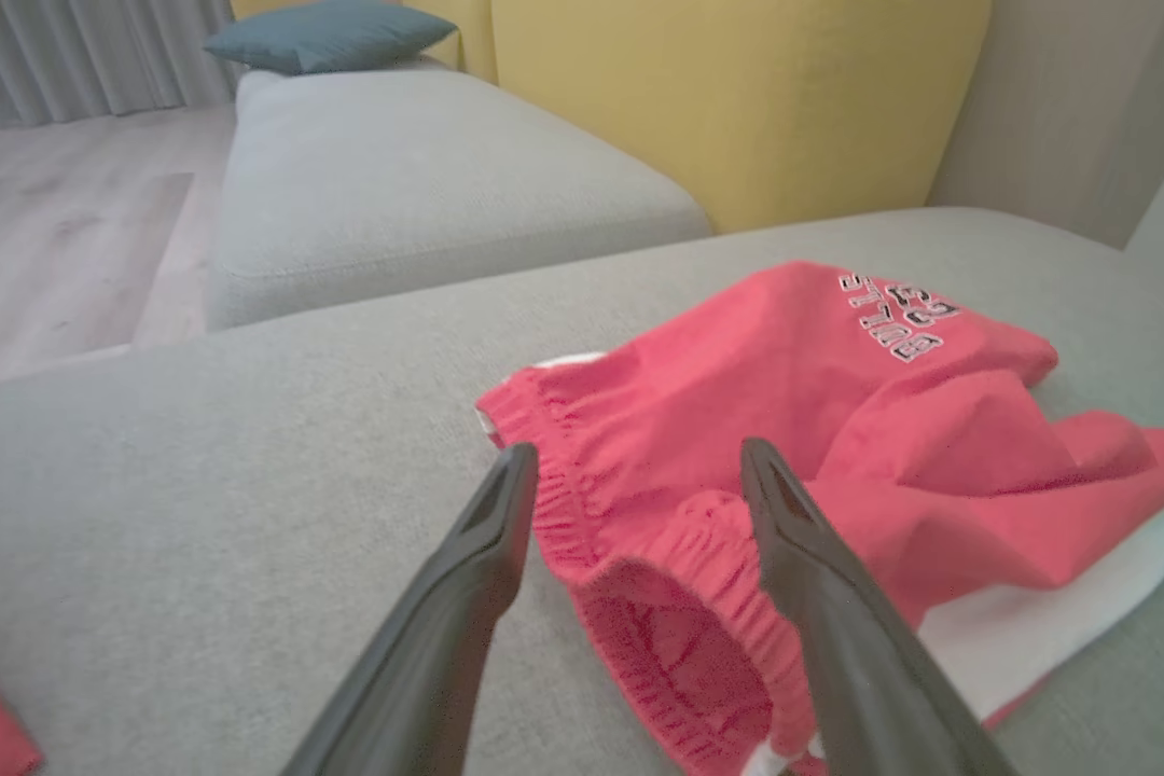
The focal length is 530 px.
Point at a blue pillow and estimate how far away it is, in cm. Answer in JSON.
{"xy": [331, 36], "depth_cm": 122.6}
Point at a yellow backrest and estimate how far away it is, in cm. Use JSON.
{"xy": [781, 100], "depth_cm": 57.6}
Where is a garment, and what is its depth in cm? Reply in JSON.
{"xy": [877, 378], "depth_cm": 23.5}
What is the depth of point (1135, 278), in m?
0.431
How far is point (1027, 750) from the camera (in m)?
0.157
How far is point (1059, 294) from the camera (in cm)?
38.7
